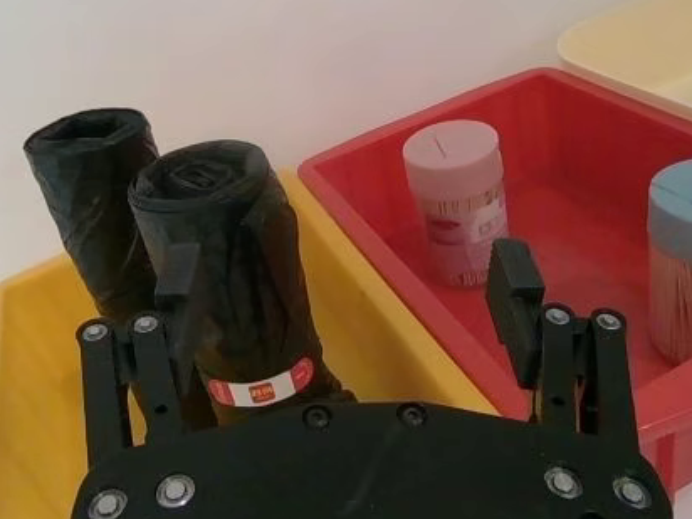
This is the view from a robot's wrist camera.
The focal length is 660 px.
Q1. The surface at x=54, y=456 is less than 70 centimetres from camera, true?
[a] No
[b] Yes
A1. [b]

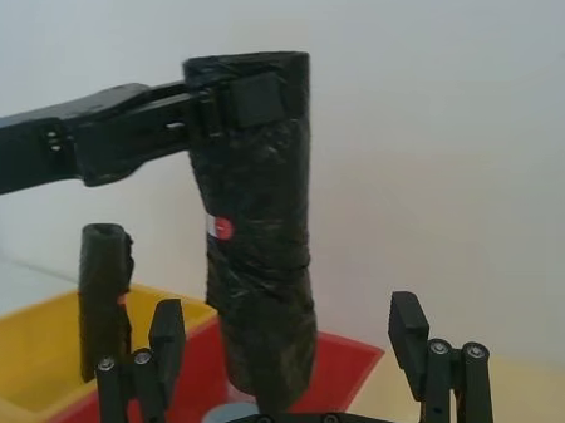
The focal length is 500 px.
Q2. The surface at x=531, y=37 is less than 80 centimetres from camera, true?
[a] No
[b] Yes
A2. [b]

